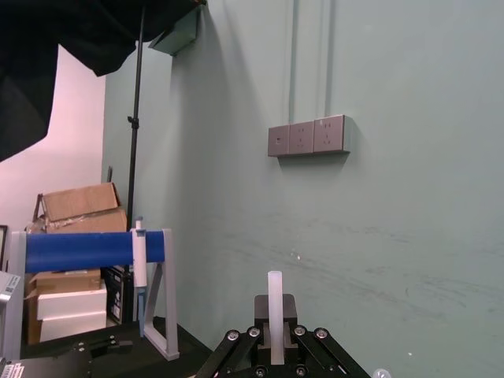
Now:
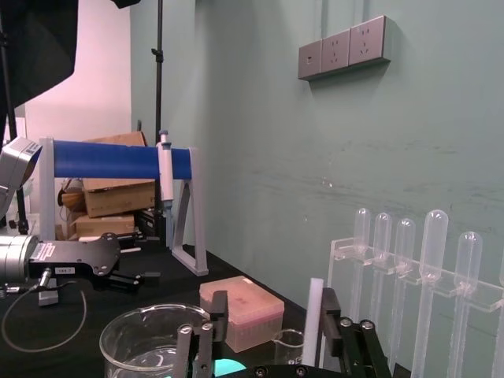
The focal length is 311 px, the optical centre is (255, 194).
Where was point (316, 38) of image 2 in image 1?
[284, 123]
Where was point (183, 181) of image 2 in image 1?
[156, 263]
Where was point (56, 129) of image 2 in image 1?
[20, 175]
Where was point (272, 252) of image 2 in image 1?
[242, 317]
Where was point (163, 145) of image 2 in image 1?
[137, 232]
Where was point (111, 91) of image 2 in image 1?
[82, 138]
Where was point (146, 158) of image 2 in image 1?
[119, 244]
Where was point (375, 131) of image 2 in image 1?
[338, 213]
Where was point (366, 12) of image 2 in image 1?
[328, 107]
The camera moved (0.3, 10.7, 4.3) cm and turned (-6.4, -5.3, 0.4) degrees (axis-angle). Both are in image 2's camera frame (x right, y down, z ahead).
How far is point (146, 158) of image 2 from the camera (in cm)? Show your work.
Same point in image 1: (119, 244)
Lens distortion: small
With the camera's turn undone = (119, 244) rotated by (6.4, 5.3, -0.4) degrees = (154, 209)
Disparity in y = 209 - 158 = 51 px
Pixels from centre = 209 - 194 = 15 px
Depth = (focal length * move down - pixels from centre * move ahead) / disparity = (311 * 10.7 - 15 * 4.3) / 51 = (3327.7 - 64.5) / 51 = 3263.2 / 51 = 64.0 cm
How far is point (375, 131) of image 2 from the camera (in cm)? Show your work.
Same point in image 1: (338, 213)
Lens distortion: small
With the camera's turn undone = (338, 213) rotated by (6.4, 5.3, -0.4) degrees = (370, 178)
Disparity in y = 178 - 131 = 47 px
Pixels from centre = 178 - 194 = -16 px
Depth = (focal length * move down - pixels from centre * move ahead) / disparity = (311 * 10.7 - (-16) * 4.3) / 47 = (3327.7 - (-68.8)) / 47 = 3396.5 / 47 = 72.3 cm
